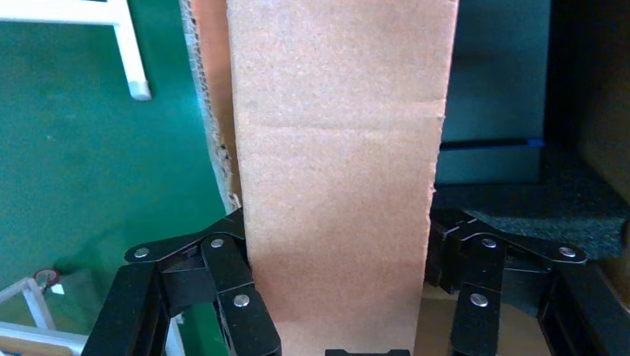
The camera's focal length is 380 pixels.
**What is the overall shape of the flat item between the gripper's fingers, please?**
A long rectangle

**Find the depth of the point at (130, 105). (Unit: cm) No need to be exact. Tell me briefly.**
Somewhere near 146 centimeters.

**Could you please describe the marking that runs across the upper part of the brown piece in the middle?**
A faint horizontal crease

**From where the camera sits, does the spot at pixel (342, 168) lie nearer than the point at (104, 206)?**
Yes

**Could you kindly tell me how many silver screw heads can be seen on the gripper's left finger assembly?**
There are three silver screw heads on the left finger assembly.

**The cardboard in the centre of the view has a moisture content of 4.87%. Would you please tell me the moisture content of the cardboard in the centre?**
The moisture content of the cardboard is 4.87%.

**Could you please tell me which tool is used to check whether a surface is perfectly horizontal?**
A spirit level

